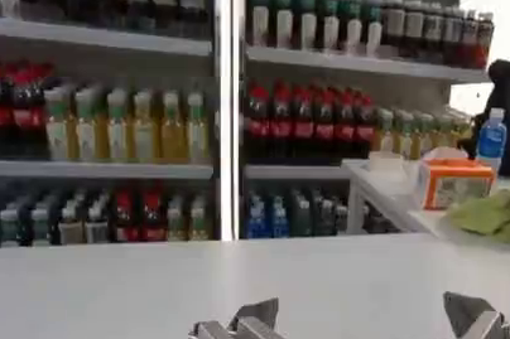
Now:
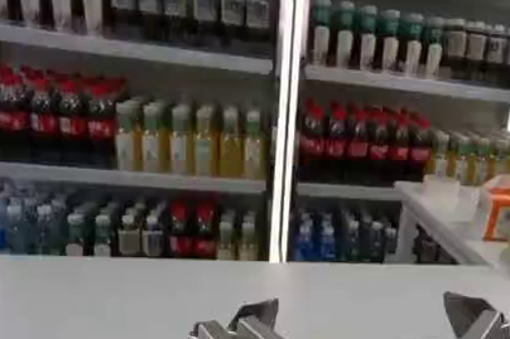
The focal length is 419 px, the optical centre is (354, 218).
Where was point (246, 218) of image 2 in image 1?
[195, 204]
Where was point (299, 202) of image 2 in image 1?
[248, 185]
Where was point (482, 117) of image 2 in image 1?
[424, 94]
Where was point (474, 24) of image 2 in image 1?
[411, 2]
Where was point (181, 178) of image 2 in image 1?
[122, 166]
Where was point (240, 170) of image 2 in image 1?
[185, 156]
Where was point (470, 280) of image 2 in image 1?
[410, 245]
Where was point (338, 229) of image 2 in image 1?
[290, 210]
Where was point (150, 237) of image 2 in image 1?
[95, 229]
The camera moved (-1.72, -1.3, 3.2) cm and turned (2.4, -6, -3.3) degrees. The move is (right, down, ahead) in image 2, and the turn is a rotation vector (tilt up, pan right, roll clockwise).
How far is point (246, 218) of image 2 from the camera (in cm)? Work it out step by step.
Match in image 1: (195, 204)
Lens distortion: small
Without the rotation = (195, 204) rotated by (-2.4, 6, 3.3) degrees = (244, 214)
Parallax in y = 214 - 218 = -4 px, too small to triangulate
Estimated depth: about 139.4 cm
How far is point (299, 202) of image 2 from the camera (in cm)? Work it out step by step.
Match in image 1: (248, 185)
Lens distortion: small
Without the rotation = (248, 185) rotated by (-2.4, 6, 3.3) degrees = (295, 198)
Parallax in x = 295 - 299 = -4 px, too small to triangulate
Estimated depth: about 154.2 cm
